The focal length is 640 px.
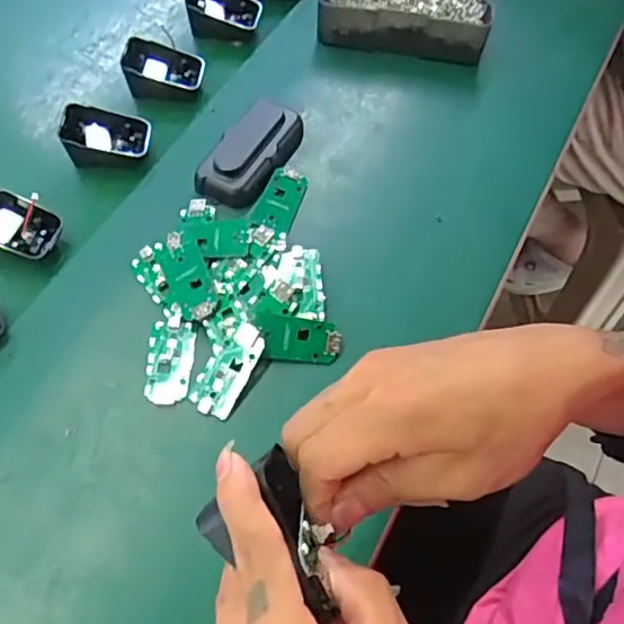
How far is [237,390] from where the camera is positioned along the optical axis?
442 mm

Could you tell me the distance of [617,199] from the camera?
0.843 m

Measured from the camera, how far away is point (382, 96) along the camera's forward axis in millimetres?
584

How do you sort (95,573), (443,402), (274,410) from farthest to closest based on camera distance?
1. (274,410)
2. (95,573)
3. (443,402)

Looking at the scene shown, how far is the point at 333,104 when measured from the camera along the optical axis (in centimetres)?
58.0

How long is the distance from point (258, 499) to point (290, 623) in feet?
0.156

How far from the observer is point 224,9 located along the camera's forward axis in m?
0.627

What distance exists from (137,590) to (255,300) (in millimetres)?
201

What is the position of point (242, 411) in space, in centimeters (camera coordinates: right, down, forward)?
(-4.7, 6.7, 43.9)

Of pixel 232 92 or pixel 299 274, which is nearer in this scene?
pixel 299 274

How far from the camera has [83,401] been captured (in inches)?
17.30

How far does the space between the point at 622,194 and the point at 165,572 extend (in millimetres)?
720

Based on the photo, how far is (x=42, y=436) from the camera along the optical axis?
42.4cm

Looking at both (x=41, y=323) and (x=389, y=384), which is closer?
(x=389, y=384)

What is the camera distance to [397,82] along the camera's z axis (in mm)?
601

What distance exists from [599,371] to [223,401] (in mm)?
248

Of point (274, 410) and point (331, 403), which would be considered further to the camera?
point (274, 410)

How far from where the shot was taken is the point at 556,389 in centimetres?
26.6

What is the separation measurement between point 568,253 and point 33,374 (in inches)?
33.81

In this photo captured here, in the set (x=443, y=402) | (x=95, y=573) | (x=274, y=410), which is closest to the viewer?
(x=443, y=402)

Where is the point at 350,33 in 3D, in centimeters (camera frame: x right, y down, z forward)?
(3.7, -26.4, 59.9)

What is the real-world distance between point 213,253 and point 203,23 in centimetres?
26.4

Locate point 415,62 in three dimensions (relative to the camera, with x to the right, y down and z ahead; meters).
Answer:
(0.099, -0.241, 0.611)
